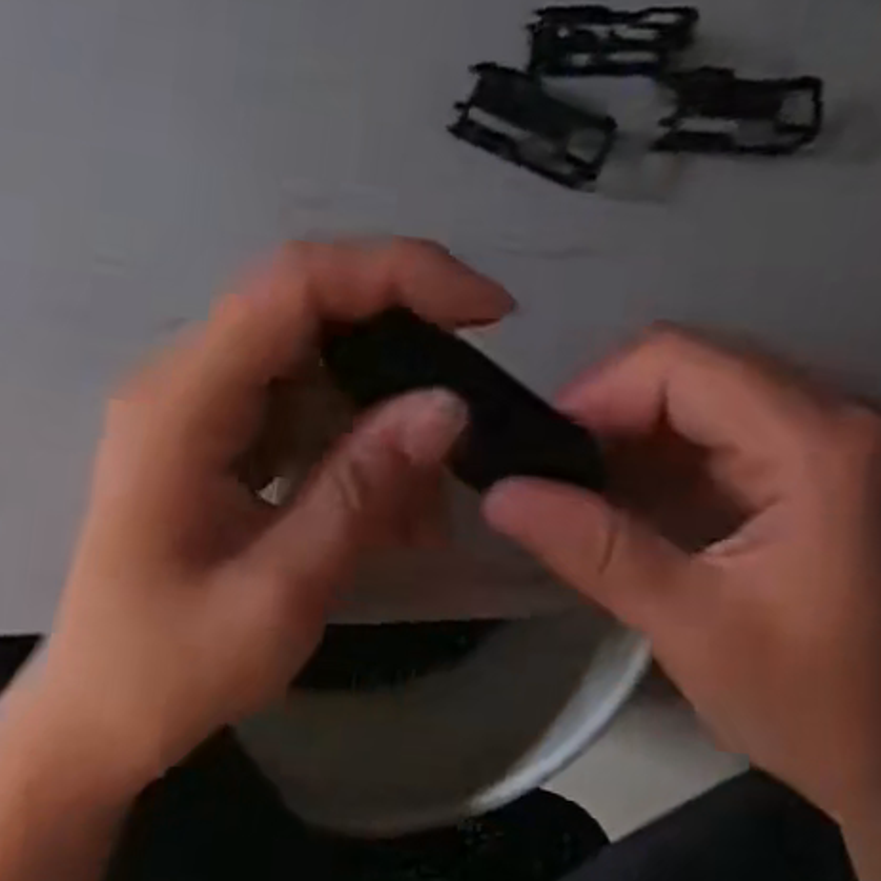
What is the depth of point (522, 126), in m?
0.28
